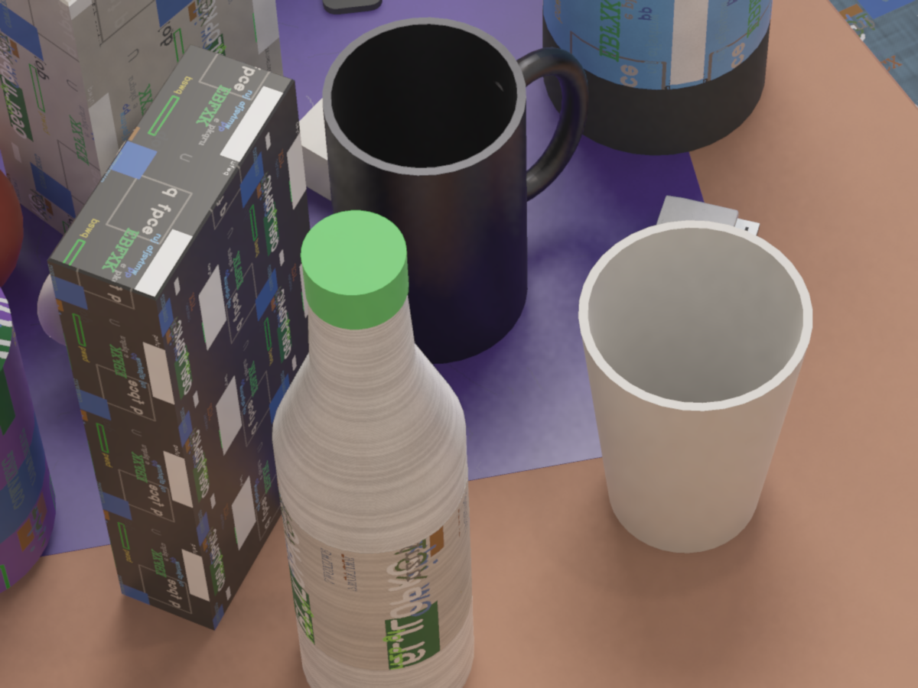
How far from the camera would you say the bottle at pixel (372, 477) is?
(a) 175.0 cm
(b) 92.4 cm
b
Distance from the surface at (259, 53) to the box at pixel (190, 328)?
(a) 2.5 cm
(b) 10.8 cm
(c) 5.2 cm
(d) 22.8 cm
d
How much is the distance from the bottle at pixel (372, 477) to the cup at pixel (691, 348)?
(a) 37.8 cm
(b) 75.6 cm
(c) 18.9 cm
c
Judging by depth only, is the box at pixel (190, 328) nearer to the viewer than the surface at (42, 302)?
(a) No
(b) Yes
b
